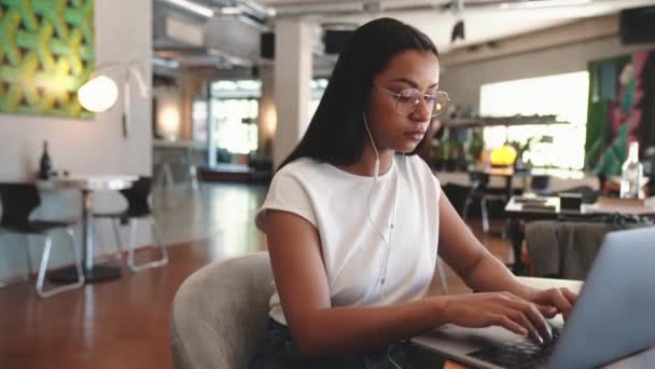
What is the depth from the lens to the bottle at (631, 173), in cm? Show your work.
Edges: (633, 141), (632, 198)
Real size parallel to the image plane ≈ 35.1 cm
Size in the image = √((633 - 632)² + (198 - 141)²) = 57 px
Focal length ≈ 570 px
Depth = focal length × real size / size in the image = 570 × 35.1 / 57 = 351.0 cm
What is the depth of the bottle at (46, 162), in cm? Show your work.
Edges: (47, 140), (43, 180)
Real size parallel to the image plane ≈ 34.9 cm
Size in the image = √((47 - 43)² + (180 - 140)²) = 40 px
Depth = focal length × real size / size in the image = 570 × 34.9 / 40 = 497.3 cm
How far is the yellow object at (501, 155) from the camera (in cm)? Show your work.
Edges: (489, 155), (517, 155)
Real size parallel to the image plane ≈ 29.1 cm
Size in the image = 517 - 489 = 28 px
Depth = focal length × real size / size in the image = 570 × 29.1 / 28 = 592.4 cm
